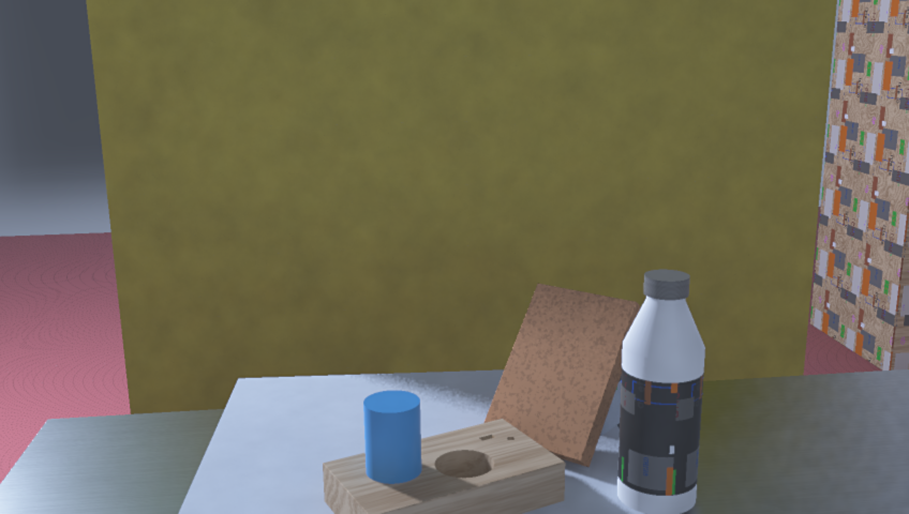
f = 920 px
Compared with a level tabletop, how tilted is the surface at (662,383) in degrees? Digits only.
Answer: 89
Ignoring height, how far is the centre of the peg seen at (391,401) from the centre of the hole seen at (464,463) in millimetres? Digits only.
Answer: 50
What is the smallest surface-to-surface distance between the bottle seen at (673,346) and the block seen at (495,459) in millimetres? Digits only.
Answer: 39
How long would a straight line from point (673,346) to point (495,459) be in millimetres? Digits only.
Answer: 150
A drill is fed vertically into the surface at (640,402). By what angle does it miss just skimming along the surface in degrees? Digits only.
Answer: 0
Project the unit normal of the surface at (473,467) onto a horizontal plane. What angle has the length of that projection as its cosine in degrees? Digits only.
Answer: 0
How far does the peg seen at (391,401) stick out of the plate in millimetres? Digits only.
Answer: 52
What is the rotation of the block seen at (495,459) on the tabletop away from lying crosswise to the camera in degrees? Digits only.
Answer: 29
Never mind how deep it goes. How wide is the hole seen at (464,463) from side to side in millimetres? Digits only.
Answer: 42
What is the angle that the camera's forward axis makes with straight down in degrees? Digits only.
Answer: 76
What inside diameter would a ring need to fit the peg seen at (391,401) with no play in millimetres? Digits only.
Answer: 39
